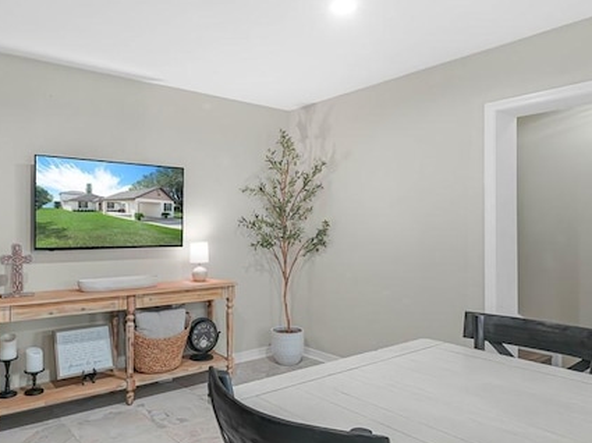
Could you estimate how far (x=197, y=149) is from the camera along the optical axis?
13.3 ft

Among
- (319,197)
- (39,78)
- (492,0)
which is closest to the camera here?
(492,0)

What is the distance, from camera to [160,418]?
298cm

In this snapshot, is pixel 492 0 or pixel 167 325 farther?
pixel 167 325

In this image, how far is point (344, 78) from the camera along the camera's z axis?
3.89m

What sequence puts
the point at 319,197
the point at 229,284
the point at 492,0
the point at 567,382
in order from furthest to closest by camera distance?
the point at 319,197 > the point at 229,284 > the point at 492,0 > the point at 567,382

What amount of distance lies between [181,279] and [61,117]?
1.65 meters

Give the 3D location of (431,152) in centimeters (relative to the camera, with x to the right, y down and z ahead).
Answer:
(104, -53, 368)

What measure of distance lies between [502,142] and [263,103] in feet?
7.31

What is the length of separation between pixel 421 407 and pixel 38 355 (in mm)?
2695

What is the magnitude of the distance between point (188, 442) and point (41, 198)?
1.98 meters

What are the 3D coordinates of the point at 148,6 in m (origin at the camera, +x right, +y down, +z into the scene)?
(-0.84, -1.21, 2.49)

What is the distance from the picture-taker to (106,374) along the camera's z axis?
331 cm

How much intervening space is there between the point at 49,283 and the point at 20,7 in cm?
185

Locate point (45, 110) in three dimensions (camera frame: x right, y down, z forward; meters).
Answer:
(-1.87, -0.82, 3.18)

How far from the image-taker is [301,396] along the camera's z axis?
4.47 feet

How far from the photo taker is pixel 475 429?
1.18m

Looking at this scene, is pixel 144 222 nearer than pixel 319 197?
Yes

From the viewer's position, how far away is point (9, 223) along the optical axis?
299 centimetres

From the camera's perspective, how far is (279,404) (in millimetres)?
1292

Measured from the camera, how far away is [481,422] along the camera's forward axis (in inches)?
48.1

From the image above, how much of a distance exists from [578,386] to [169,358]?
270 centimetres
